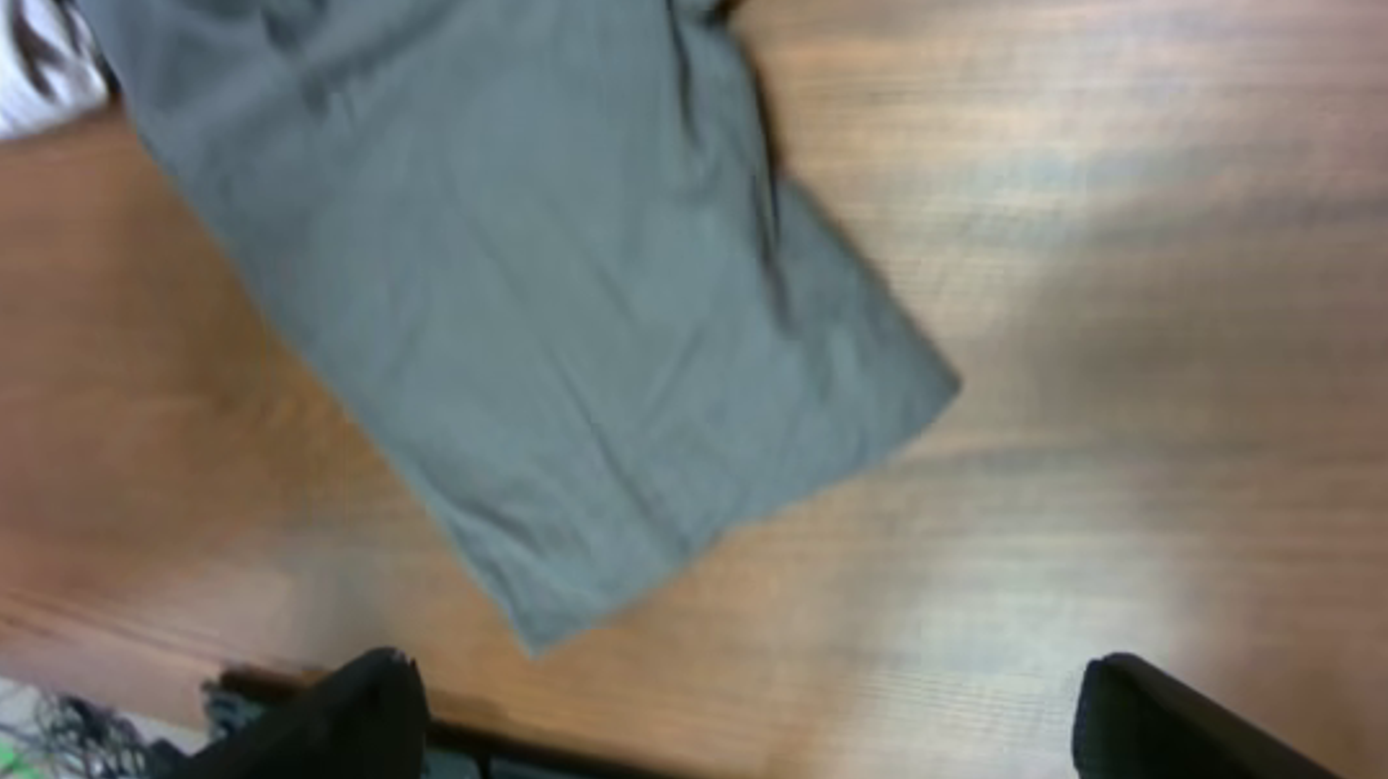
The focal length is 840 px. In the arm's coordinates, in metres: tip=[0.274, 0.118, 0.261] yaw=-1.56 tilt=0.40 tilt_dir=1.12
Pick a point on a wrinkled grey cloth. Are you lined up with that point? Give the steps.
Wrinkled grey cloth: at (442, 104)
Where the gripper would land: (989, 319)
Offset right in the picture ≈ -0.271 m
Offset up in the picture ≈ 0.089 m
Picture right, in the arm's axes = (cos(yaw), sin(yaw)) = (cos(-1.56), sin(-1.56)) = (0.011, -1.000)
Picture up, in the arm's axes = (-sin(yaw), cos(yaw)) = (1.000, 0.011)
Move = offset right · picture right + offset up · picture up = -0.271 · (0.011, -1.000) + 0.089 · (1.000, 0.011) = (0.086, 0.272) m
Target = tip + move = (0.274, 0.118) + (0.086, 0.272) = (0.360, 0.390) m
Distance to move = √(0.086² + 0.272²) = 0.285 m
Lined up (within 0.02 m)? 0.285 ≥ 0.02, so no
